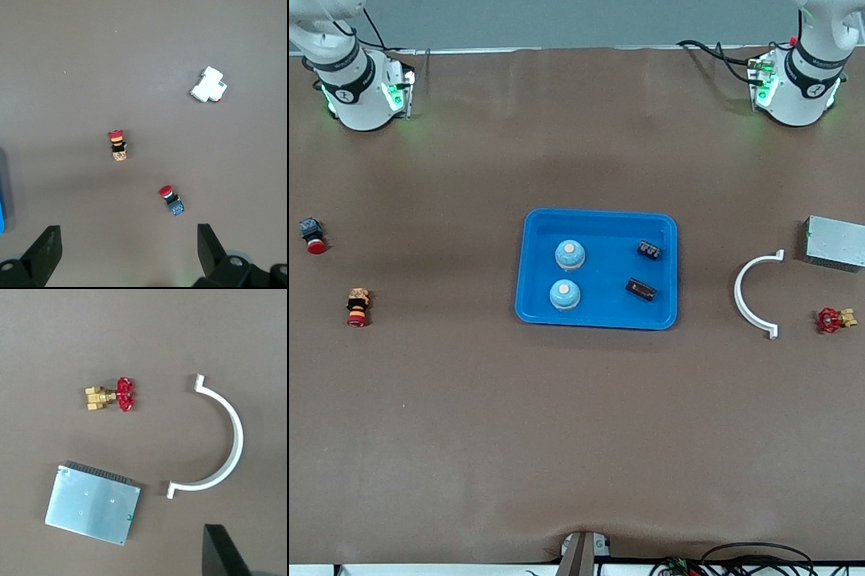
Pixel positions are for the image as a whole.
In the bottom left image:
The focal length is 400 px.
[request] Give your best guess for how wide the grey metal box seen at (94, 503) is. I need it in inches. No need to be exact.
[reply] Around 5 inches
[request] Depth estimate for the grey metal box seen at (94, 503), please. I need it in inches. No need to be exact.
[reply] Around 24 inches
